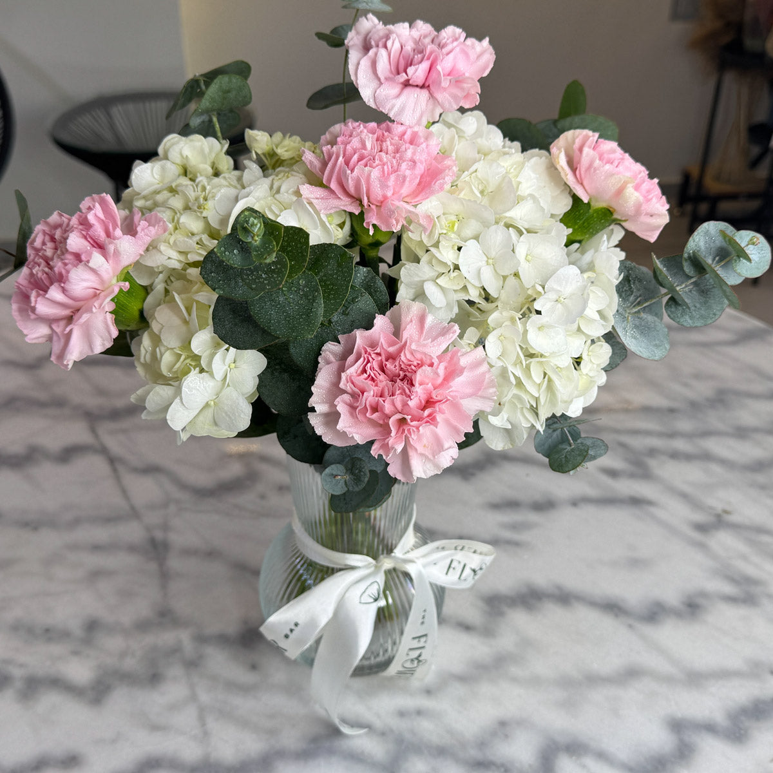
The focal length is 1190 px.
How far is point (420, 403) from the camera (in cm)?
53.9
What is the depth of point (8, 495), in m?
0.836
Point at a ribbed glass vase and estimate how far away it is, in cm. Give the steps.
Pixel: (344, 538)
Endpoints: (287, 457), (397, 645)
Size in the image = √((397 - 287)² + (645 - 457)²) = 218 px
Real size ≈ 13.2 cm
Distance from the camera = focal length · real size / size in the image = 1190 · 13.2 / 218 = 72.1 cm
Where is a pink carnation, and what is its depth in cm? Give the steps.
Pixel: (402, 390)
Endpoints: (312, 389), (495, 393)
Size in the image = √((495 - 312)² + (393 - 389)²) = 183 px
Real size ≈ 8.4 cm
Distance from the camera = focal length · real size / size in the image = 1190 · 8.4 / 183 = 54.6 cm
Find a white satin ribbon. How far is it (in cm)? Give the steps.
Pixel: (362, 603)
Endpoints: (288, 656), (487, 545)
Size in the image = √((487 - 288)² + (656 - 545)²) = 228 px
Real size ≈ 13.3 cm
Distance from the camera = focal length · real size / size in the image = 1190 · 13.3 / 228 = 69.4 cm
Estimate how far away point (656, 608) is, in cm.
75.9
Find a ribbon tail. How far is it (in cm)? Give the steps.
Pixel: (345, 644)
Endpoints: (325, 710), (370, 572)
Size in the image = √((370 - 325)² + (710 - 572)²) = 145 px
Real size ≈ 8.4 cm
Distance from the camera = focal length · real size / size in the image = 1190 · 8.4 / 145 = 68.9 cm
